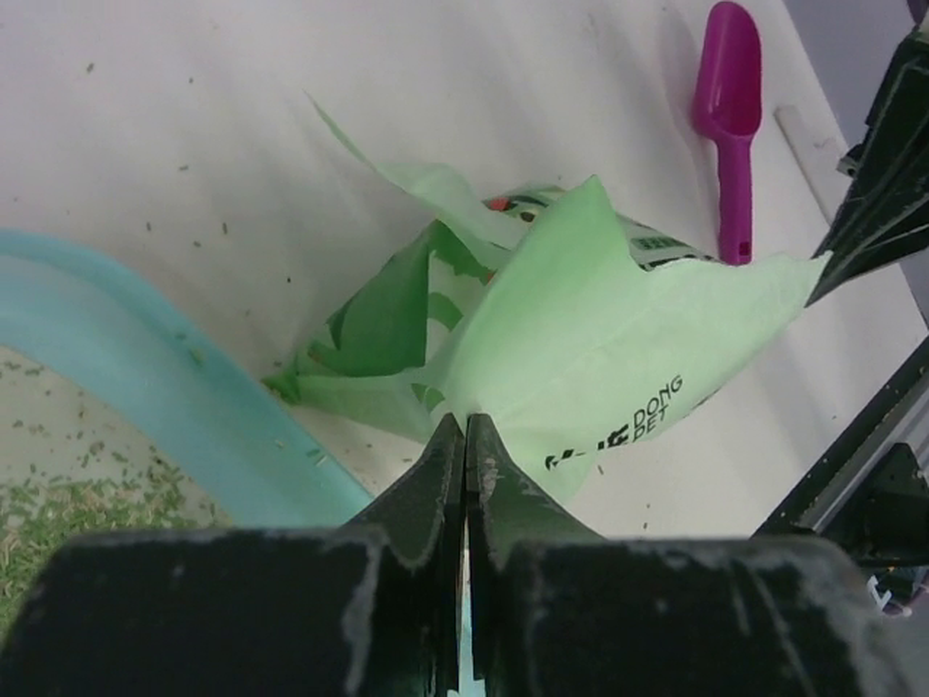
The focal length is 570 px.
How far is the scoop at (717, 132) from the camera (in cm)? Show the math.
Actual size ≈ 4.9 cm
Edge pixels: (697, 131), (753, 135)
Size in pixels = √((753 - 697)² + (135 - 131)²) = 56 px
Distance = focal length · actual size / size in pixels = 570 · 4.9 / 56 = 49.9 cm
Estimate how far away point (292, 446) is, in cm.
25.7
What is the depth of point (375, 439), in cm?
36.9
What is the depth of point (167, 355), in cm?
22.6
